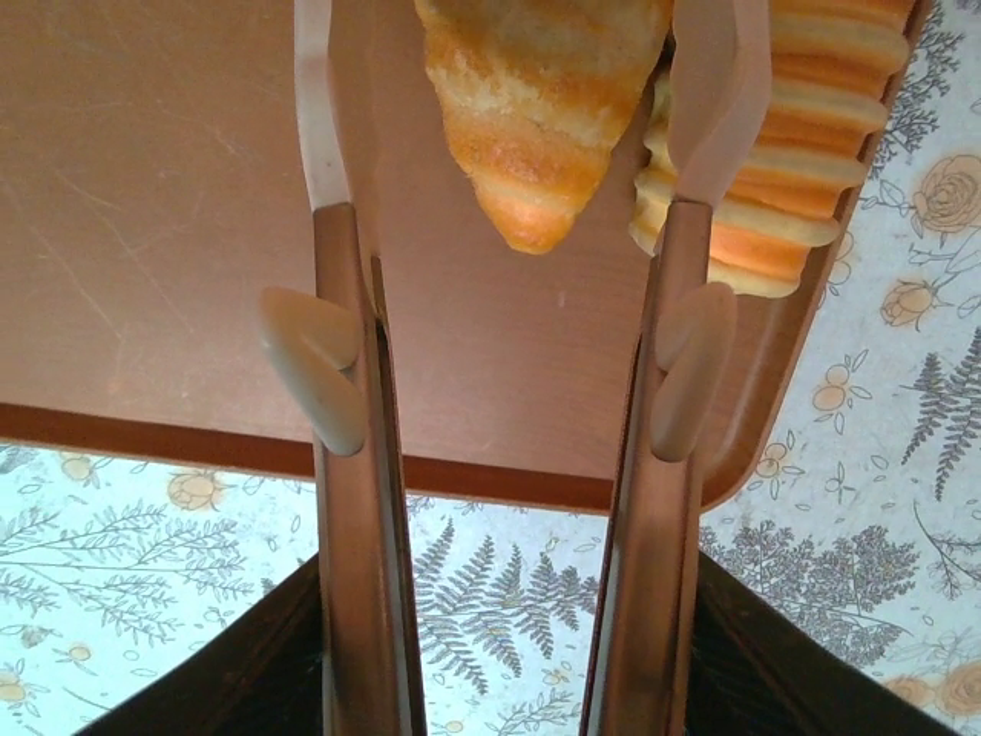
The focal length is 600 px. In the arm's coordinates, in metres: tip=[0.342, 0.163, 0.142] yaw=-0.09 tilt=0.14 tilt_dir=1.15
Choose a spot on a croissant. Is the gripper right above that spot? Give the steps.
Croissant: pixel (540, 80)
Going straight down, the gripper lands at: (483, 347)
Gap right in the image ~ 0.015 m
Gap up in the image ~ 0.083 m
Image right, in the arm's axes = (cos(yaw), sin(yaw)) = (cos(-0.09), sin(-0.09)) = (0.996, -0.090)
Image up, in the arm's axes = (-sin(yaw), cos(yaw)) = (0.090, 0.996)
Move = gap right * image right + gap up * image up = 0.015 * (0.996, -0.090) + 0.083 * (0.090, 0.996) = (0.022, 0.081) m
Goal = tip + move = (0.342, 0.163) + (0.022, 0.081) = (0.364, 0.244) m
Distance to move = sqrt(0.022**2 + 0.081**2) = 0.084 m
Lined up (within 0.02 m)? 0.084 >= 0.02, so no
